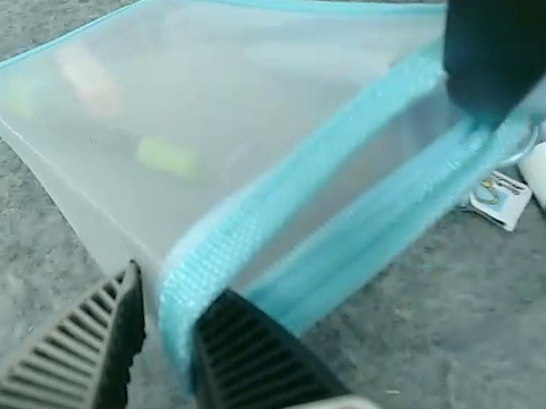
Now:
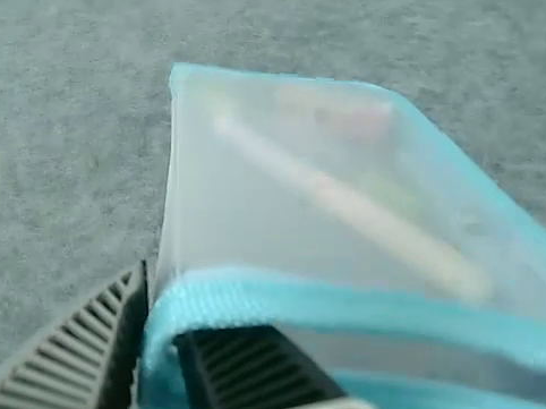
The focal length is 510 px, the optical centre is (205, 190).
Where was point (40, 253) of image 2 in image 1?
out of view
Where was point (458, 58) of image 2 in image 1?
out of view
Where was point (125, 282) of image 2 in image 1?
on the gripper
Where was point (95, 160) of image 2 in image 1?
out of view
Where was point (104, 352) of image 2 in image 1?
on the gripper
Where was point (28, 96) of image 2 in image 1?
out of view
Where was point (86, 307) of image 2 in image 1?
on the gripper
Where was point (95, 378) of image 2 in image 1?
on the gripper
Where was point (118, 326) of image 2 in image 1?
on the gripper
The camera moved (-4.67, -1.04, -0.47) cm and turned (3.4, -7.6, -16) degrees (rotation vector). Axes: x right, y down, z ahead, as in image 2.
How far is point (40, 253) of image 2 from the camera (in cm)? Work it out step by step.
Match in image 1: out of view, so can't triangulate
Estimated depth ~ 24.8 cm
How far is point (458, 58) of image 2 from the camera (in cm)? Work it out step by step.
Match in image 1: out of view, so can't triangulate
Estimated depth ~ 31.4 cm
